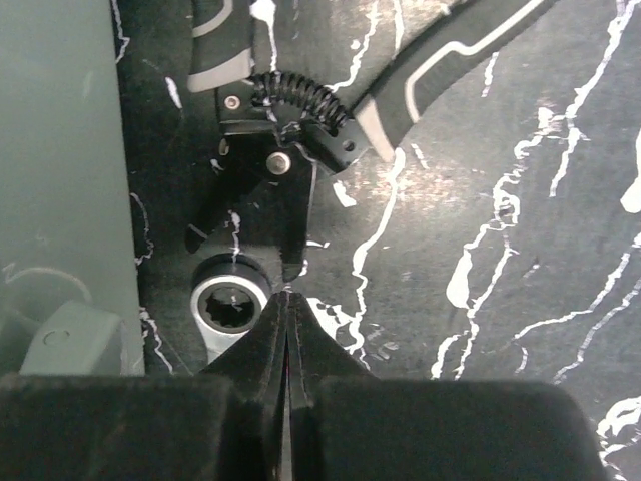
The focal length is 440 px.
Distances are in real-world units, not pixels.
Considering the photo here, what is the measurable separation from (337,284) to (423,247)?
3.8 cm

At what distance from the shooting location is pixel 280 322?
0.363ft

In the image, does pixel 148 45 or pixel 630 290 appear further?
pixel 630 290

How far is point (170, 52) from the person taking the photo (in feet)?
0.449

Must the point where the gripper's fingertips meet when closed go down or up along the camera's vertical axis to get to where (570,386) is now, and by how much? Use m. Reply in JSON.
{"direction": "down", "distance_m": 0.052}

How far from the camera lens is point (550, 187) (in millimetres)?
166

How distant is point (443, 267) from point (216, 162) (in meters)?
0.099

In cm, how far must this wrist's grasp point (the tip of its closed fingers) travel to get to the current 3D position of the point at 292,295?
1.2

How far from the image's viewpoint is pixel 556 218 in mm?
172

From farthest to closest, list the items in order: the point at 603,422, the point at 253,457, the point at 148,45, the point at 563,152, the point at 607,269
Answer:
the point at 603,422 > the point at 607,269 > the point at 563,152 > the point at 148,45 > the point at 253,457

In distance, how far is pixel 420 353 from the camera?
20.3cm

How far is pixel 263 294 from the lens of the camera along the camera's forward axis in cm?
17.4

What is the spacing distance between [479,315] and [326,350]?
12.2 centimetres

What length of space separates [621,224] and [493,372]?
0.085m

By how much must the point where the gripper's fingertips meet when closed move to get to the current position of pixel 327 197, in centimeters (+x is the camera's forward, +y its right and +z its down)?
(1.6, 2.0, -3.5)

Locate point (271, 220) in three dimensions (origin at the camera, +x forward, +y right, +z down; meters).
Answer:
(0.167, -0.019, -0.008)

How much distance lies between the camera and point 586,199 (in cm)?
16.9

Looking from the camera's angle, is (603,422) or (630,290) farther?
(603,422)

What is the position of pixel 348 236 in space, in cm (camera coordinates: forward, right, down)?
(17.2, 1.0, -0.1)

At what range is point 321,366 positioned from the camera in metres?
0.083

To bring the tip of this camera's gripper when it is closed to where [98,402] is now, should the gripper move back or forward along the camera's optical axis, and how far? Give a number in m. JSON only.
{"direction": "back", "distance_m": 0.117}

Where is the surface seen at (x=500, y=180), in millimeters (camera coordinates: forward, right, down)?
(164, 66, -22)

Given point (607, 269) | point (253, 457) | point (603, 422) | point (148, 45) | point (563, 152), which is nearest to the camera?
point (253, 457)

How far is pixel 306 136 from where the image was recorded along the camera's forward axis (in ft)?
0.479

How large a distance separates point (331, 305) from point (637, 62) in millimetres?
136

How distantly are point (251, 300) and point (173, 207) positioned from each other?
4.8 cm
